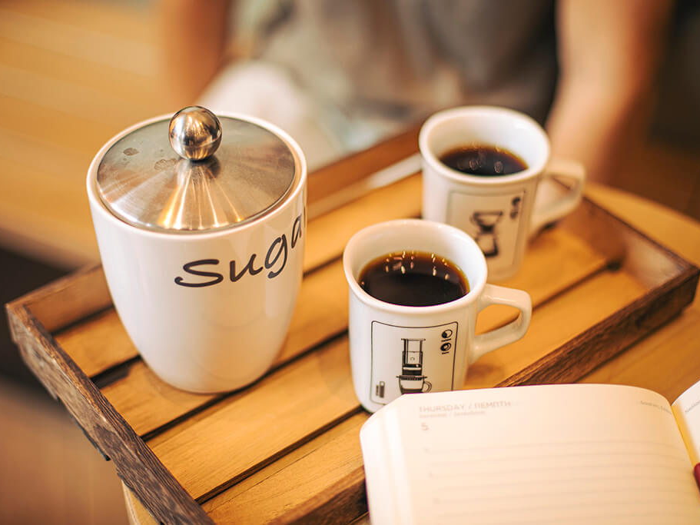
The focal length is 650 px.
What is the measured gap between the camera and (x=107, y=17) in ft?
6.19

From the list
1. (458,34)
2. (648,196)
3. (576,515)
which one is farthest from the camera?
(648,196)

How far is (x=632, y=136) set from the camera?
3.13 ft

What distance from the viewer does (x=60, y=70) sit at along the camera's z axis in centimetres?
173

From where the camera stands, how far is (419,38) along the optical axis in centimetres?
94

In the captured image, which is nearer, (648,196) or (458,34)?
(458,34)

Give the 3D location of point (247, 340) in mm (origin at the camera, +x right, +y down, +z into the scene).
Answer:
(-74, 56, 472)

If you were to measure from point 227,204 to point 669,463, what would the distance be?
32cm

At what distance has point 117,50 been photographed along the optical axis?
5.88ft

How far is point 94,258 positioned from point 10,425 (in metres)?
0.35

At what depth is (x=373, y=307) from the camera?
1.39ft

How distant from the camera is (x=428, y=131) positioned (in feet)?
1.95

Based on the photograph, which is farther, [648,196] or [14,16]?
[14,16]

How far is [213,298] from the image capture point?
423 millimetres

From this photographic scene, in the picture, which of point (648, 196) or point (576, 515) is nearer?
point (576, 515)

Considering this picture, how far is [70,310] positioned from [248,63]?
61cm

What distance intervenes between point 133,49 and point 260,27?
0.86 m

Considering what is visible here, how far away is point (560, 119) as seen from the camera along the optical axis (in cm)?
90

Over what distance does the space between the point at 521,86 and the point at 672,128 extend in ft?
2.06

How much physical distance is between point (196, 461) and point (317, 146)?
2.02 ft

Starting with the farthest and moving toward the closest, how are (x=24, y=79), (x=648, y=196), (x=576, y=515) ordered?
(x=24, y=79)
(x=648, y=196)
(x=576, y=515)

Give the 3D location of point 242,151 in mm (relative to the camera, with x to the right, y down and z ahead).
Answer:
(-72, -74, 436)

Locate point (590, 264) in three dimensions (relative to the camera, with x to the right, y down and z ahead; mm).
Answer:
(234, 2, 634)
